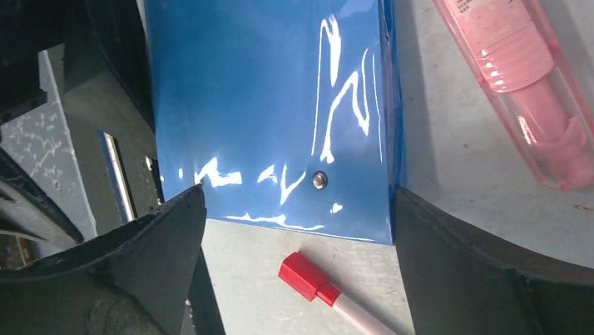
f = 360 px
Input: Please say distance from gripper finger tip until the red-capped marker. Use a full sentence.
Output: The red-capped marker sits 60 millimeters from the gripper's fingertips.
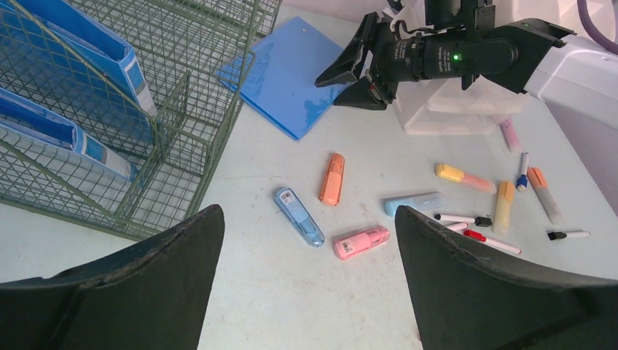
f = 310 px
Input: Please say distance from gripper finger tip until the orange highlighter located at [333, 178]. Use a full sentence.
Output: The orange highlighter located at [333, 178] sits 289 millimeters from the gripper's fingertips.
